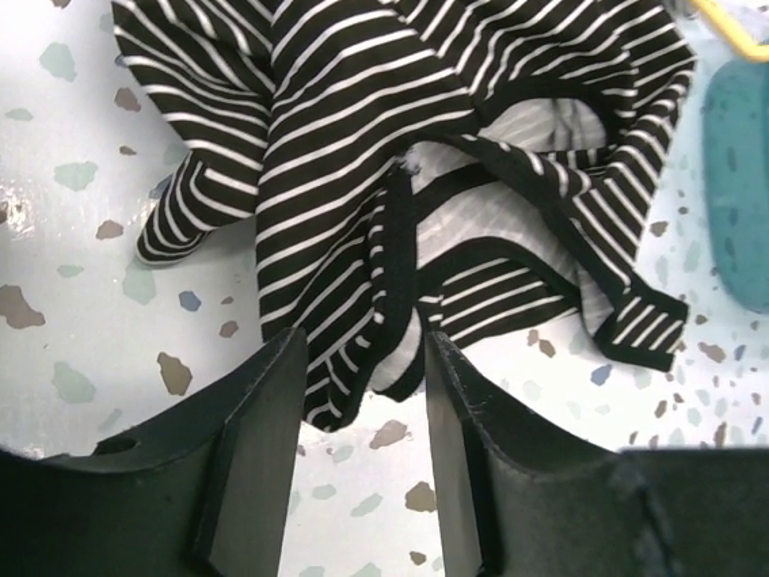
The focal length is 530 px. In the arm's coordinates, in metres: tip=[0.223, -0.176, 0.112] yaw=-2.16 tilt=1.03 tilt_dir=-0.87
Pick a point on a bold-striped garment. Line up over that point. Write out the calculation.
Bold-striped garment: at (437, 107)
Spot straight below the gripper: (343, 340)
Gap right in the image ≈ 0.045 m
Gap up in the image ≈ 0.090 m
Image right, in the arm's axes = (cos(yaw), sin(yaw)) = (cos(-2.16), sin(-2.16)) = (-0.556, -0.831)
Image up, in the arm's axes = (-sin(yaw), cos(yaw)) = (0.831, -0.556)
Move = gap right × image right + gap up × image up = 0.045 × (-0.556, -0.831) + 0.090 × (0.831, -0.556) = (0.050, -0.087) m
Goal = tip + move = (0.223, -0.176) + (0.050, -0.087) = (0.273, -0.263) m
Distance to move = √(0.050² + (-0.087)²) = 0.100 m
Lined up already (within 0.02 m)? 0.100 ≥ 0.02, so no
